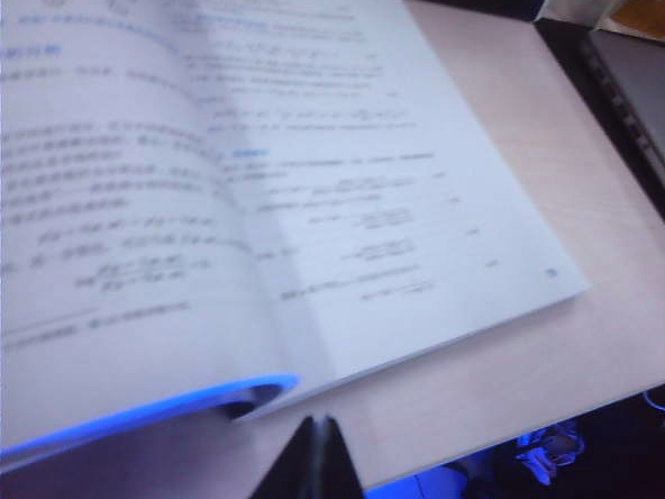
Question: How far apart are the fingertips and the grey laptop near <662, 116>?
Answer: Approximately 40.7 cm

